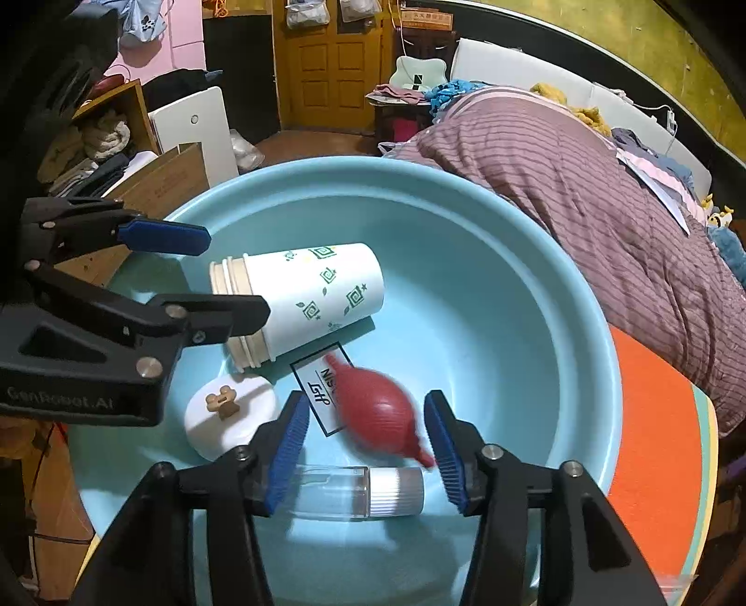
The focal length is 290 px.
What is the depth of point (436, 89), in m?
1.108
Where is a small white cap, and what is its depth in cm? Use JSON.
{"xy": [397, 489], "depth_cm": 12.3}
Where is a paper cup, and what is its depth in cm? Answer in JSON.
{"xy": [317, 291], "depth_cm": 16.0}
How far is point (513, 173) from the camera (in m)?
0.359
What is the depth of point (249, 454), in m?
0.070
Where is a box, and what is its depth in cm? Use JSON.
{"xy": [175, 177], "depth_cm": 75.2}
